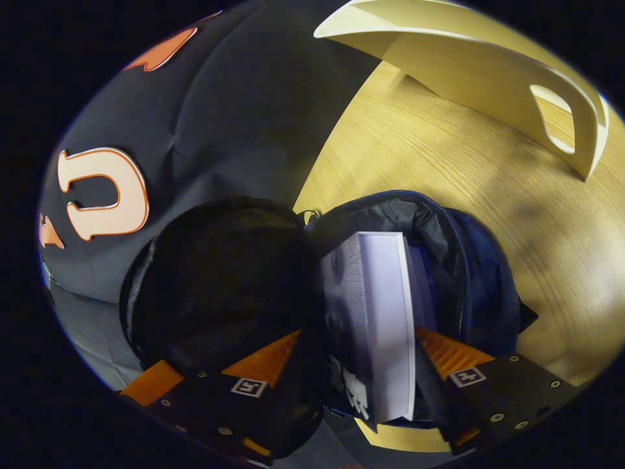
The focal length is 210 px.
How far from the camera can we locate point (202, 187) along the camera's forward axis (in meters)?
0.407

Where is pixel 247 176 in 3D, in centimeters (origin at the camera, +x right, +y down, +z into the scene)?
(-14.9, -14.6, 43.8)

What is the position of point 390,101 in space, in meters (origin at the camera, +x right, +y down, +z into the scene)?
(0.117, -0.254, 0.260)

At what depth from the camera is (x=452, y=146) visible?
176 millimetres

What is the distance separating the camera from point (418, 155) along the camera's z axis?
0.220m

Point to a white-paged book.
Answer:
[375,312]

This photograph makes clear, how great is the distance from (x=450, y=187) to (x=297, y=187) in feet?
1.338

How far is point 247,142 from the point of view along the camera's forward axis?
364 mm

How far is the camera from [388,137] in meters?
0.267

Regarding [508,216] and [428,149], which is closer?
[508,216]

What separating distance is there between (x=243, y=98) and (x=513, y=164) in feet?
1.326

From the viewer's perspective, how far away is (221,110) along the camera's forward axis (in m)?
0.279

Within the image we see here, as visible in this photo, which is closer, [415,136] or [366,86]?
[415,136]

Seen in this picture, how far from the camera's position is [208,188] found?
0.417 meters

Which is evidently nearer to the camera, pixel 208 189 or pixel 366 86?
pixel 366 86

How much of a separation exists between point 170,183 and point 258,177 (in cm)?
20.7

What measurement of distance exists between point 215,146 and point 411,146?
0.345 metres

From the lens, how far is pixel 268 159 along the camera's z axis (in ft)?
1.387
